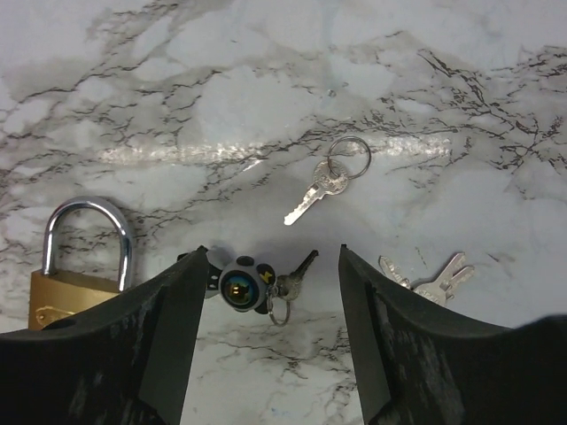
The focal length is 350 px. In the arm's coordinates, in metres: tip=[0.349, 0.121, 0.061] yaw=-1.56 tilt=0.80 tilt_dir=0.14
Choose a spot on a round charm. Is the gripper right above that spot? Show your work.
Round charm: at (244, 285)
Spot straight below the gripper: (286, 243)
Offset right in the picture: about -0.019 m
Offset up in the picture: about -0.019 m
Picture right, in the arm's axes = (cos(yaw), sin(yaw)) = (cos(-1.56), sin(-1.56)) = (0.011, -1.000)
Picture up, in the arm's axes = (-sin(yaw), cos(yaw)) = (1.000, 0.011)
Move = offset right * picture right + offset up * picture up = -0.019 * (0.011, -1.000) + (-0.019) * (1.000, 0.011) = (-0.019, 0.019) m
New position = tip + move = (0.349, 0.121) + (-0.019, 0.019) = (0.330, 0.140) m
Distance to move = sqrt((-0.019)^2 + 0.019^2) = 0.027 m
Lined up (within 0.02 m)? 0.027 >= 0.02, so no
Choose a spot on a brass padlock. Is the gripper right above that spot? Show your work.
Brass padlock: at (71, 283)
Spot straight below the gripper: (286, 243)
Offset right in the picture: about -0.122 m
Offset up in the picture: about -0.023 m
Picture right, in the arm's axes = (cos(yaw), sin(yaw)) = (cos(-1.56), sin(-1.56)) = (0.011, -1.000)
Picture up, in the arm's axes = (-sin(yaw), cos(yaw)) = (1.000, 0.011)
Move = offset right * picture right + offset up * picture up = -0.122 * (0.011, -1.000) + (-0.023) * (1.000, 0.011) = (-0.024, 0.122) m
New position = tip + move = (0.349, 0.121) + (-0.024, 0.122) = (0.325, 0.243) m
Distance to move = sqrt((-0.024)^2 + 0.122^2) = 0.124 m
Lined up (within 0.02 m)? 0.124 >= 0.02, so no
